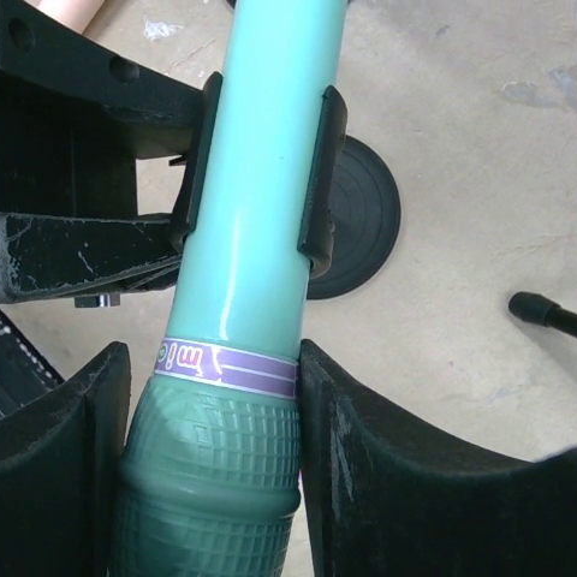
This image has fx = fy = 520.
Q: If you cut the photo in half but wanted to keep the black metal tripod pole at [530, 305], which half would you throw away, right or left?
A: left
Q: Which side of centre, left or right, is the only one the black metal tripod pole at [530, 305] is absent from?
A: left
